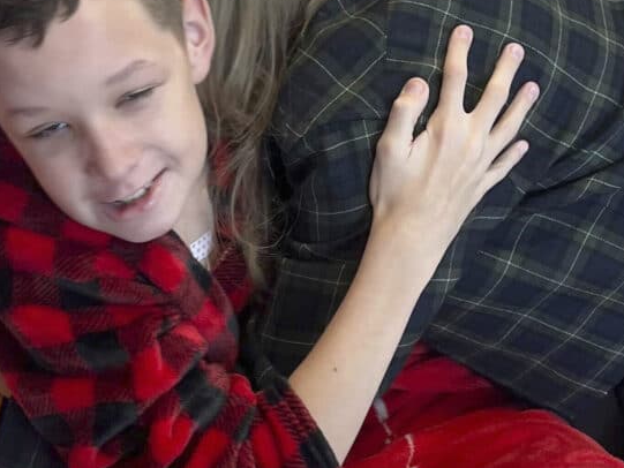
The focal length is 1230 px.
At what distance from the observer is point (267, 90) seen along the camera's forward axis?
3.20 ft

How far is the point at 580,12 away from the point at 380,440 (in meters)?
0.43

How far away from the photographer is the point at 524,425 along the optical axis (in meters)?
1.10

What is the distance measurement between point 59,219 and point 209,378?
0.53ft

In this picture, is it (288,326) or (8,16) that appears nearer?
(8,16)

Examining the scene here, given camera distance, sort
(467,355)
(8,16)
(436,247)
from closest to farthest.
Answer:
(8,16) → (436,247) → (467,355)

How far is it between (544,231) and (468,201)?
107 mm

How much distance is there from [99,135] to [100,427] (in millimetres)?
211

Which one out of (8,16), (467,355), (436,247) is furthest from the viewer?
(467,355)

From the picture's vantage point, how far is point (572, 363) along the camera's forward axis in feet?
3.67

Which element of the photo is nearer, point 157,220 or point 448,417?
point 157,220

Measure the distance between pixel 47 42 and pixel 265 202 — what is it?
0.28m

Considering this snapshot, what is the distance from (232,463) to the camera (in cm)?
89

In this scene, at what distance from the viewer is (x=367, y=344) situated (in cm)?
93

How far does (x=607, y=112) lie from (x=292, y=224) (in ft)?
0.91

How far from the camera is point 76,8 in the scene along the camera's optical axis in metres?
0.82

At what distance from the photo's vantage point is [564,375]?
1.13m

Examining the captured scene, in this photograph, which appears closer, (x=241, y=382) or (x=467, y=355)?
(x=241, y=382)

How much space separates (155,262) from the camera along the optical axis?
2.99 ft

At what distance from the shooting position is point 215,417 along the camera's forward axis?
2.98ft

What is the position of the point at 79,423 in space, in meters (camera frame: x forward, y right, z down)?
(0.90, -0.17, 0.14)

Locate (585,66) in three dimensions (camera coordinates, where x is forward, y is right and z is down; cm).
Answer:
(100, 23, -14)

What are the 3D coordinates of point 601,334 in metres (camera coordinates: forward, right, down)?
(1.10, 0.26, 0.09)
